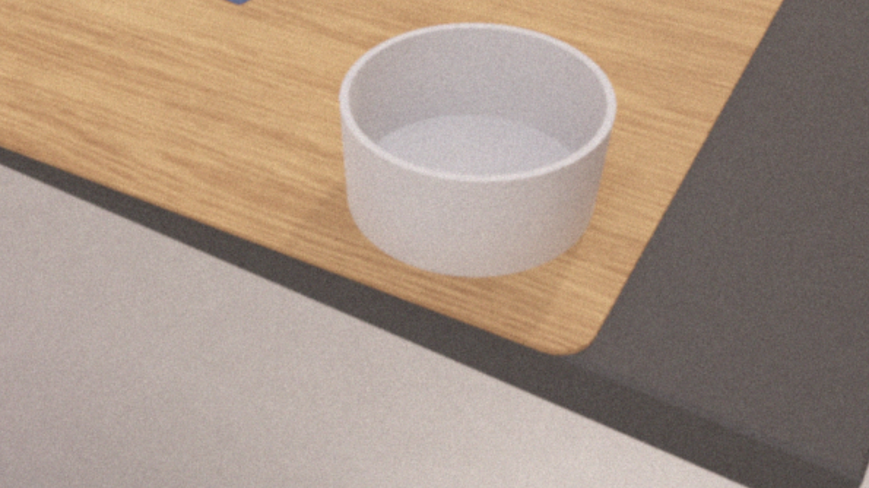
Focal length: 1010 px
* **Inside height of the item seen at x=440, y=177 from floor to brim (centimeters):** 3.9
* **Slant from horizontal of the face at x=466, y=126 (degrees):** 0
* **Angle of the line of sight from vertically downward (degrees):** 48
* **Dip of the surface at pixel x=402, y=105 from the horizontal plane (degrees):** 88
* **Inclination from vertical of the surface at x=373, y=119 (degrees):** 2
